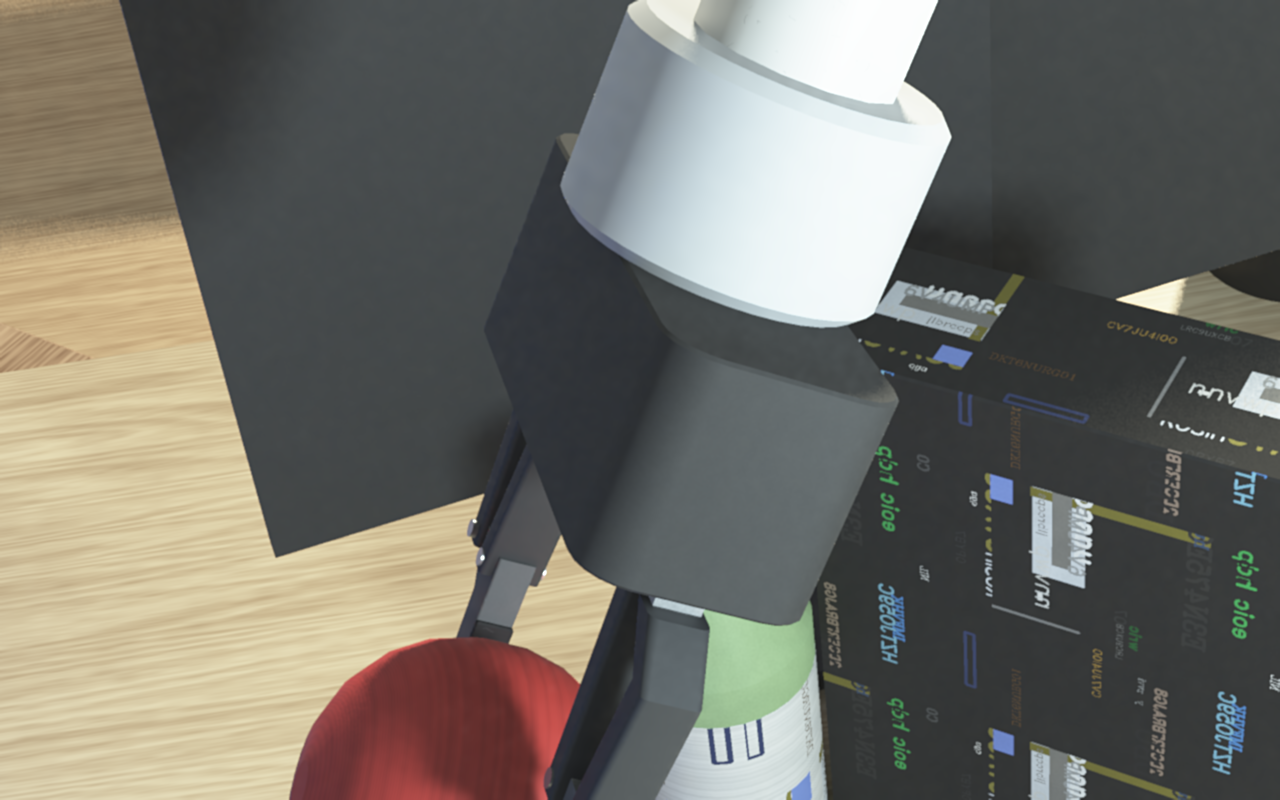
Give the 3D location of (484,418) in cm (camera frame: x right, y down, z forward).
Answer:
(-5.7, 0.7, 88.0)

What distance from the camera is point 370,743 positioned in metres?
0.520

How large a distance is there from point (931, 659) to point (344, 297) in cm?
23.5

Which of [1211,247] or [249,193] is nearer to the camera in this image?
[249,193]

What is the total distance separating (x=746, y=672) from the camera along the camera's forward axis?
2.492ft

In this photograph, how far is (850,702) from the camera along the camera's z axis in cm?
81.0

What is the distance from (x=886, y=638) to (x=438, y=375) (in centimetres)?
19.3

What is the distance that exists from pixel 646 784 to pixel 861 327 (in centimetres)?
27.6

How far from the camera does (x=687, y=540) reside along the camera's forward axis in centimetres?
45.6

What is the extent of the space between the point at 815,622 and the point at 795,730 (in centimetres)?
13.9

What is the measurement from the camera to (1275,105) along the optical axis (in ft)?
3.011

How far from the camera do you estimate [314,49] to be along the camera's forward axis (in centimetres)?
76.6

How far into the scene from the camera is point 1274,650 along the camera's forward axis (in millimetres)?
693

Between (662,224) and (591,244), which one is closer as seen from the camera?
(662,224)

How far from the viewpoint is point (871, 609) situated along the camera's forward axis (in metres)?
0.774

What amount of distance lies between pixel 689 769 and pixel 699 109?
369 mm

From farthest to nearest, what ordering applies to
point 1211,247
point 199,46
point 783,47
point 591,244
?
point 1211,247 → point 199,46 → point 591,244 → point 783,47

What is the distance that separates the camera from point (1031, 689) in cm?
75.8

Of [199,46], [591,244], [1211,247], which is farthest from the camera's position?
[1211,247]

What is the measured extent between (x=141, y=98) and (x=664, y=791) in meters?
2.306

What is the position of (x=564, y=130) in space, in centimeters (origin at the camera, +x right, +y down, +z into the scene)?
(-2.6, -9.2, 81.6)

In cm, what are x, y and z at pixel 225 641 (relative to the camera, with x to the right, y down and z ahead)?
(-16.6, 9.7, 96.3)

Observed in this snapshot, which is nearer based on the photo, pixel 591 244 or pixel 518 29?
pixel 591 244
